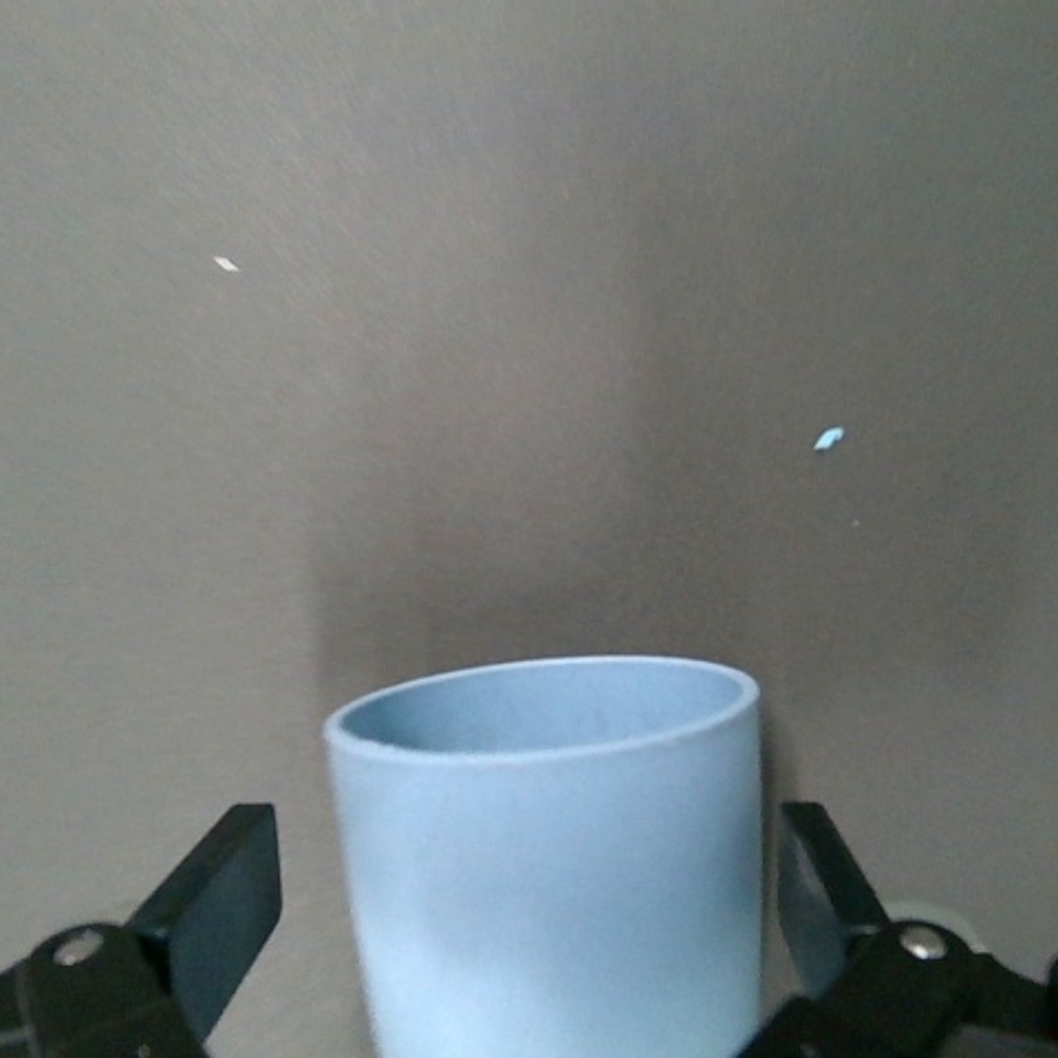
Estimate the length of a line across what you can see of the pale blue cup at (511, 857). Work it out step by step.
Physical span ≈ 8.2 cm
Edge pixels: (344, 857), (759, 857)
Apparent span = 759 − 344 = 415 px
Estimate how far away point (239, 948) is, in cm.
13.4
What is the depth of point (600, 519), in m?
0.206
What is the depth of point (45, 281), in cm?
20.9
